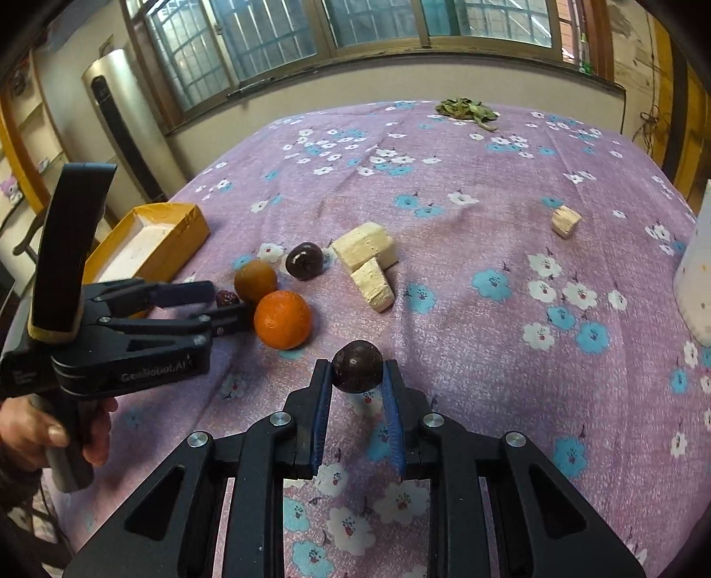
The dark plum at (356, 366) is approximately 0.022 m in width.
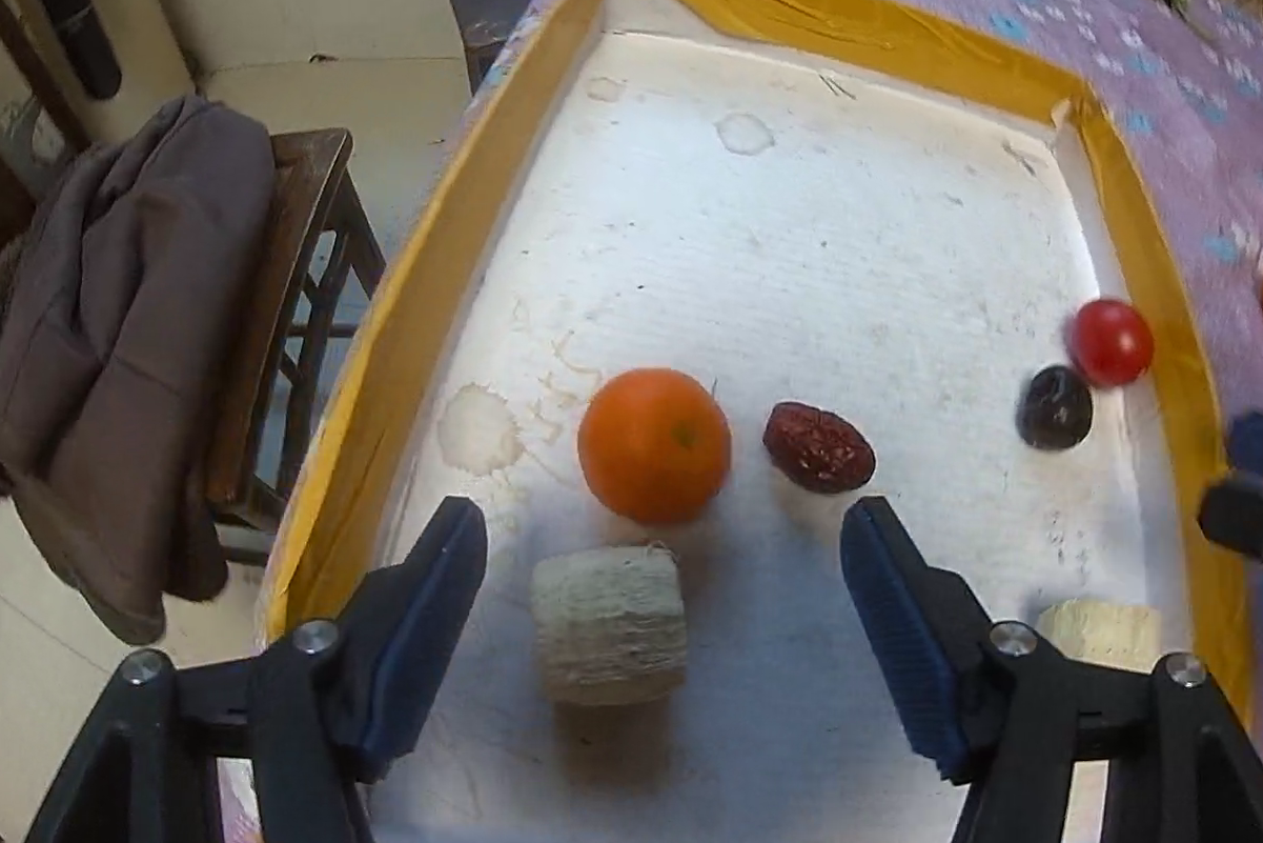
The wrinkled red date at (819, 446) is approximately 0.020 m in width.
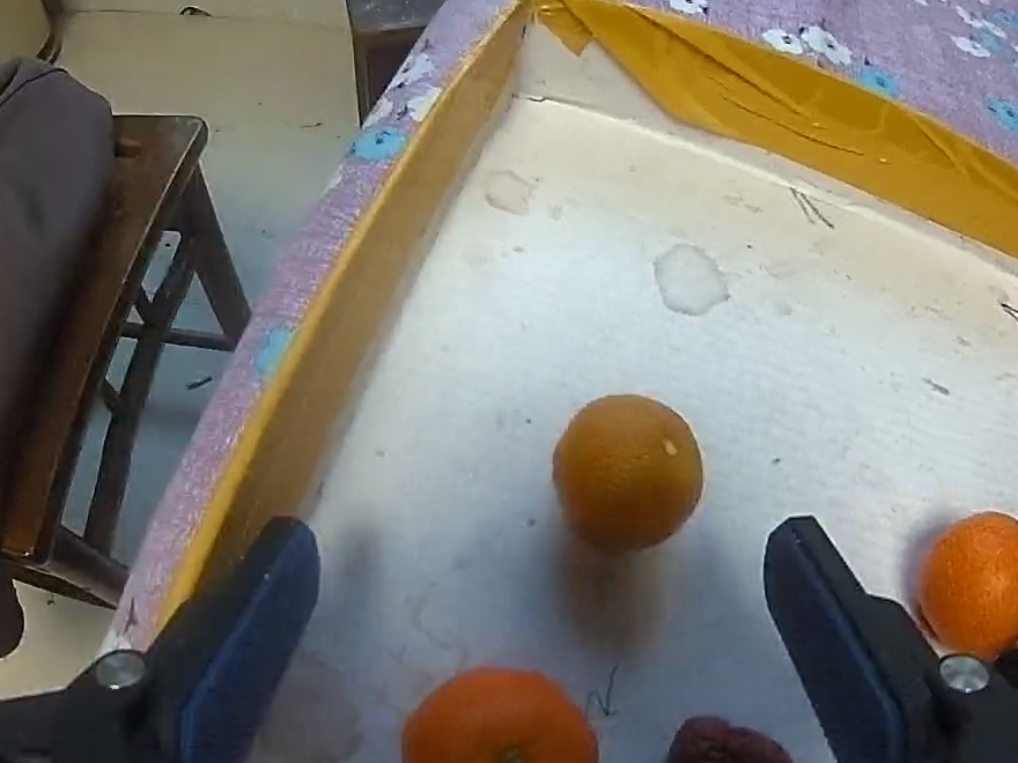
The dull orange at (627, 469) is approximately 0.029 m in width.
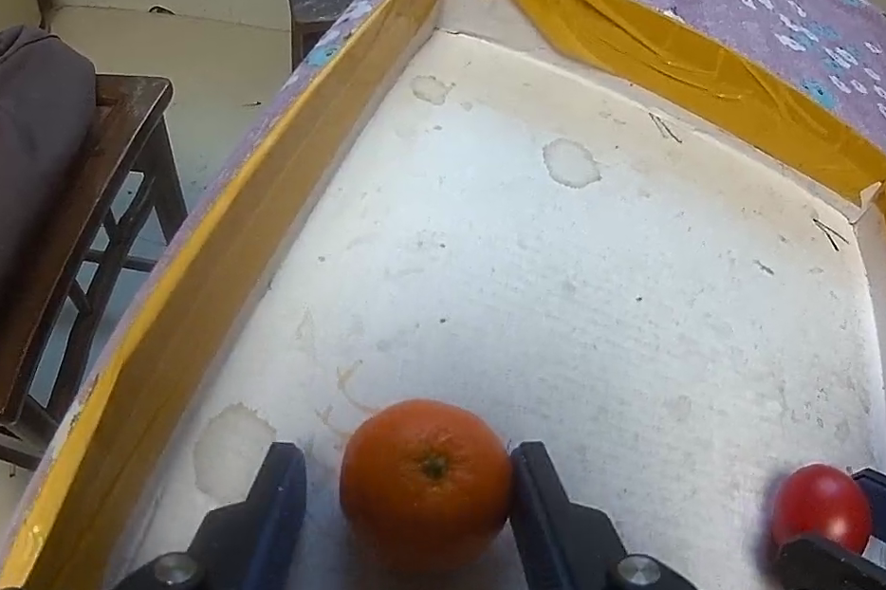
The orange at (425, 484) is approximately 0.033 m in width.
